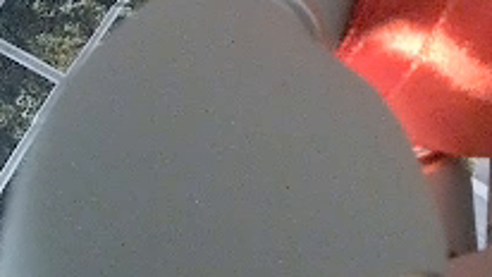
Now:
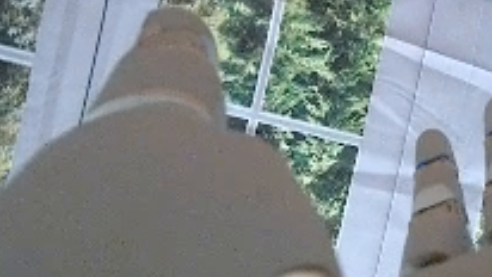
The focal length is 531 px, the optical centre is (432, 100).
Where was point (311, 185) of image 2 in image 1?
out of view
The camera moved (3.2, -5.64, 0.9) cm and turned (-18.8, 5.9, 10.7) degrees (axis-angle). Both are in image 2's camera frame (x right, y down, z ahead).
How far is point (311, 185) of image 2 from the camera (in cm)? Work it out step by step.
Match in image 1: out of view, so can't triangulate
Depth ≈ 58.2 cm
